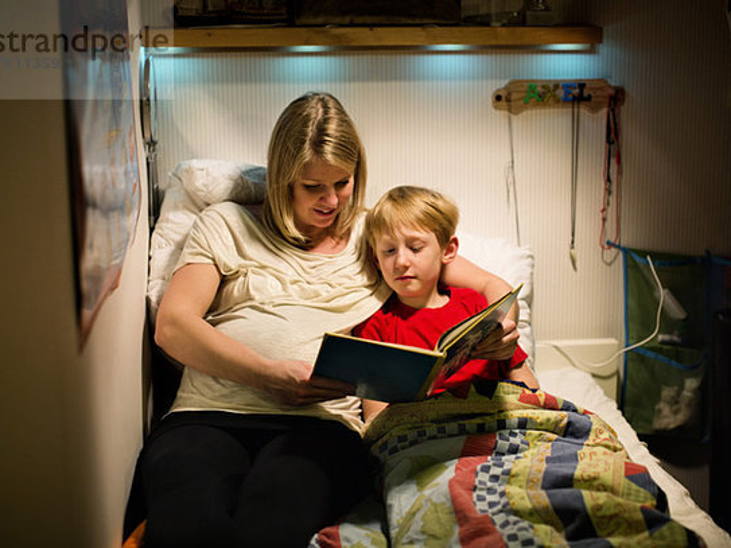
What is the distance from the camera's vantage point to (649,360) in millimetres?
2292

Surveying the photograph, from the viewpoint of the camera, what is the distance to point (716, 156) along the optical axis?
228cm

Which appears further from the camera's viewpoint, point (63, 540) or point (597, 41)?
point (597, 41)

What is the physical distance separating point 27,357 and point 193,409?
1.93ft

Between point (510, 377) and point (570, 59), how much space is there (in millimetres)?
1177

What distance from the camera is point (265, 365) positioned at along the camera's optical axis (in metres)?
1.42

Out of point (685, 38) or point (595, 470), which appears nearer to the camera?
point (595, 470)

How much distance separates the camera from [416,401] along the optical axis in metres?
1.41

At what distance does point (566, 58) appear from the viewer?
2204 mm

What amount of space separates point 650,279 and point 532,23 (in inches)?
37.2

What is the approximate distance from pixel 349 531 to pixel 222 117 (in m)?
1.38

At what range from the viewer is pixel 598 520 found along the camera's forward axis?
113cm

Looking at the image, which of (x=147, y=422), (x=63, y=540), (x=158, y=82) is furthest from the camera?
(x=158, y=82)

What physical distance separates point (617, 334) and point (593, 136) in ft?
2.28

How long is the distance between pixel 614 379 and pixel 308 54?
1513 millimetres

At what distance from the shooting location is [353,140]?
1680 millimetres

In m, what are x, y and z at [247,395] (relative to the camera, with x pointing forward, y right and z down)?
(1.49, -0.26, 0.27)

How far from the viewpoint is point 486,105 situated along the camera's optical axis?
220cm

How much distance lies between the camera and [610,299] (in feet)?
7.67

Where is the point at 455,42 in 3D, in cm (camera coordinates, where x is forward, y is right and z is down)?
(206, 28, -71)

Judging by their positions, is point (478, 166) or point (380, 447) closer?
point (380, 447)

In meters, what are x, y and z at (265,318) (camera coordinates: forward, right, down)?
(1.58, -0.23, 0.10)

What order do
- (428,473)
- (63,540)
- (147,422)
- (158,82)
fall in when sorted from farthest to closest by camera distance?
(158,82)
(147,422)
(428,473)
(63,540)
